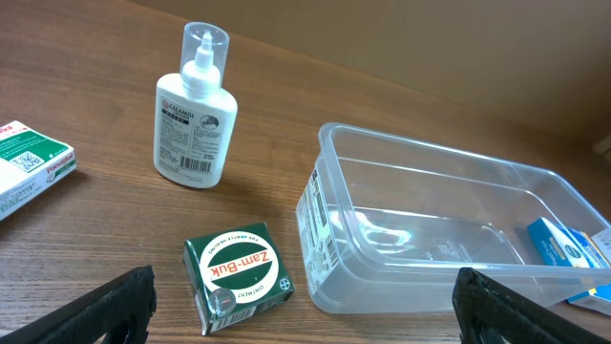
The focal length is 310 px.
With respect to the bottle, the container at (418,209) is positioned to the right in the frame.
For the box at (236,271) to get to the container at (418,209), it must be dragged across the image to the right.
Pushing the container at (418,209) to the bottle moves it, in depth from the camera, closer
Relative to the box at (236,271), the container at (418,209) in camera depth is farther.
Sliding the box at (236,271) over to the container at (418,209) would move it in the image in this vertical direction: up.
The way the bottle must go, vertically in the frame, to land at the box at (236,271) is down.
